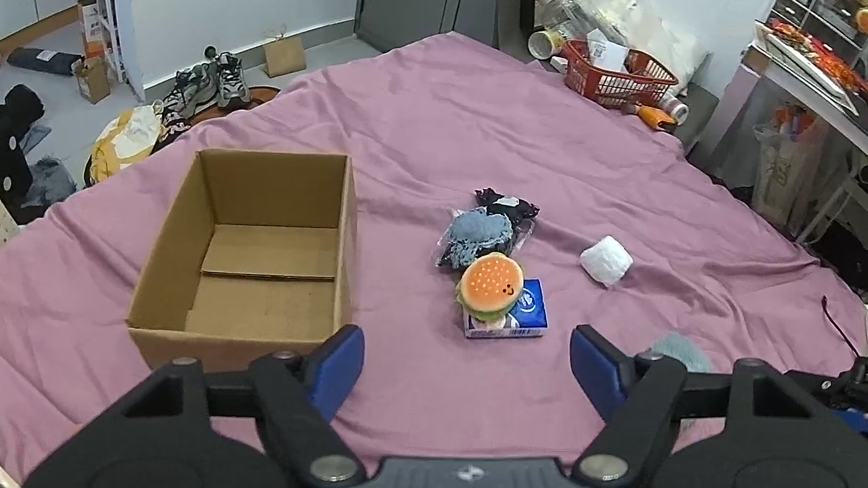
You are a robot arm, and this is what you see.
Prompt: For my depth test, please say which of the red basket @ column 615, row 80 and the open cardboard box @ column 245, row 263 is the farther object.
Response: The red basket

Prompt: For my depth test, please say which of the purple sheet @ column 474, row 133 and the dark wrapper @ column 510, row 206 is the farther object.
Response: The purple sheet

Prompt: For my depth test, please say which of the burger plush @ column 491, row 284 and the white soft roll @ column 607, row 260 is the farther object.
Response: The white soft roll

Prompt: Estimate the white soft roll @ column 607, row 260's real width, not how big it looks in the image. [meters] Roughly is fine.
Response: Approx. 0.05 m

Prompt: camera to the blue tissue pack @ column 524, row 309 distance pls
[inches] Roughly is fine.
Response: Approx. 16 in

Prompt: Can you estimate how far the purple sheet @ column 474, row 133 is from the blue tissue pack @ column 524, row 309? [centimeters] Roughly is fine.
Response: Approx. 29 cm

